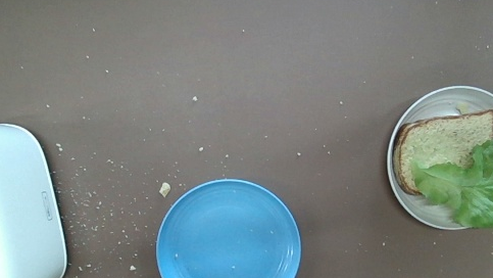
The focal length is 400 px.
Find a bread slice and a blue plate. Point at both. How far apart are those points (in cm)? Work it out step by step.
Bread slice: at (439, 139), depth ≈ 53.9 cm
Blue plate: at (229, 238), depth ≈ 55.8 cm
Gap across the image ≈ 32.0 cm
Depth gap = 55.8 - 53.9 = 1.9 cm
Straight-line distance = √(gap across the image² + depth gap²) = √(32.0² + 1.9²) = 32.1 cm
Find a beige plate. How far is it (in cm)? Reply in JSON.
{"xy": [453, 100], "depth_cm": 54.9}
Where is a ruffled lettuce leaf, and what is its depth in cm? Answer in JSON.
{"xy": [485, 194], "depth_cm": 53.2}
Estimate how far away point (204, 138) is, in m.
0.55
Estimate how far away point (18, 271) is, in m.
0.41
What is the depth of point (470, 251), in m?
0.58
